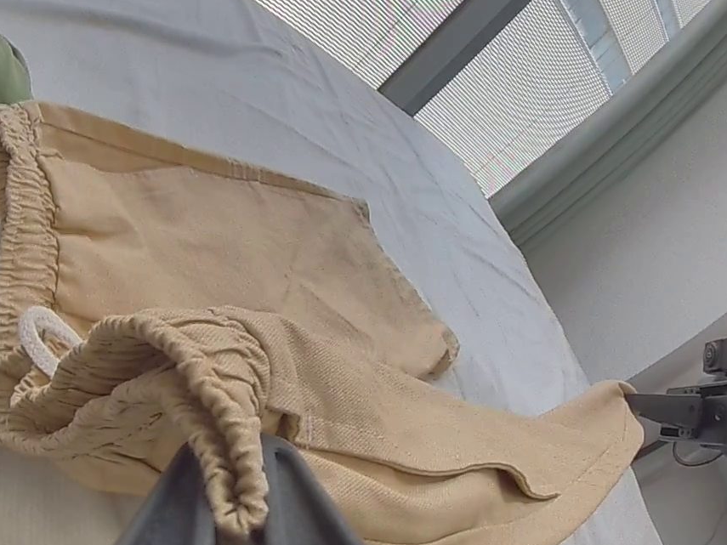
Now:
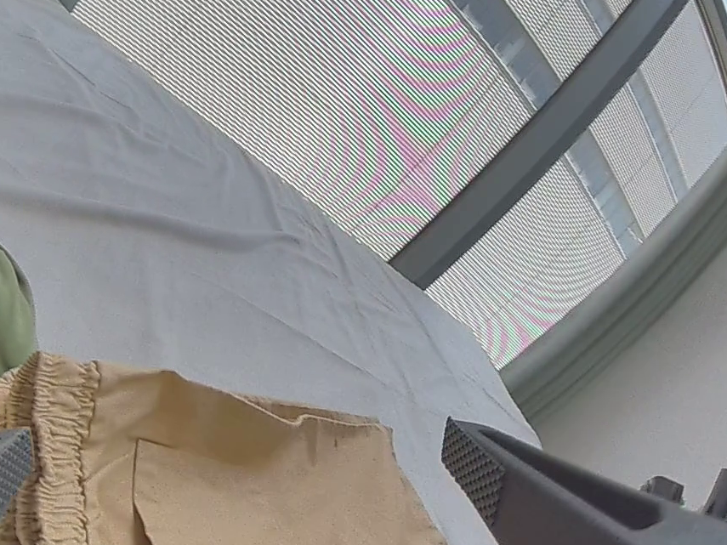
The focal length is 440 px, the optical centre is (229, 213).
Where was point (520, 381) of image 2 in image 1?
[509, 209]
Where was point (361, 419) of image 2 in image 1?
[346, 200]
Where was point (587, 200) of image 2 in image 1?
[574, 32]
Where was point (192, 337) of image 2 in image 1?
[178, 116]
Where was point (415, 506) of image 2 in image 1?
[400, 279]
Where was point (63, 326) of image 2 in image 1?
[54, 94]
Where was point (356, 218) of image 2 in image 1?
[340, 47]
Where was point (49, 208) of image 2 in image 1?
[32, 11]
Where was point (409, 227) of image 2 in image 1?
[394, 58]
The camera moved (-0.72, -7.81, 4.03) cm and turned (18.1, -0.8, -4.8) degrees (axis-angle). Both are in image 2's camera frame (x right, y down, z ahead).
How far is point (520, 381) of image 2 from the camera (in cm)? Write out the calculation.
Match in image 1: (509, 209)
Lens distortion: too large to triangulate
Depth by eye: about 153.4 cm
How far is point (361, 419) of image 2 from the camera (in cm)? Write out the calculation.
Match in image 1: (346, 200)
Lens distortion: too large to triangulate
Depth by eye: about 48.3 cm
